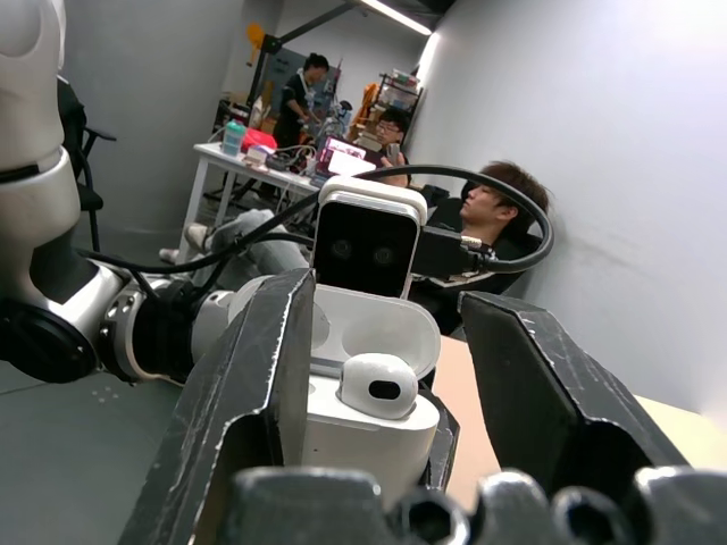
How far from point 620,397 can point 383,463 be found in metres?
0.067

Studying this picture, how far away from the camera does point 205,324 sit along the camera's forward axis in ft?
0.871

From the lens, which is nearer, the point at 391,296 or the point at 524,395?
the point at 524,395

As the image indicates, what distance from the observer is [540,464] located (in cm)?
6.7

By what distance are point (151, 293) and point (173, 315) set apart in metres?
0.024

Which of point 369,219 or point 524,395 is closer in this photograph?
point 524,395

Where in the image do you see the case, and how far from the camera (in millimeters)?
[364, 429], 110 millimeters

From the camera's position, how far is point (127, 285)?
29.6 centimetres

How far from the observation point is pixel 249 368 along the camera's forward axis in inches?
2.44

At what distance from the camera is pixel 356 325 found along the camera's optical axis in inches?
6.41

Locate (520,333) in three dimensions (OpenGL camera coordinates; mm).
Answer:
(26, -10, -73)

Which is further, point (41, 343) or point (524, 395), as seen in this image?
point (41, 343)

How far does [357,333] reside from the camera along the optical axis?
0.161 m

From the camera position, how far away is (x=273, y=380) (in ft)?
0.197

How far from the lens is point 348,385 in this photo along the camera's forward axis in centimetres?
11.7

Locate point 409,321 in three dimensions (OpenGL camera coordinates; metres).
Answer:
(0.018, -0.018, -0.162)

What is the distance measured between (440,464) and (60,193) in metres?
0.243
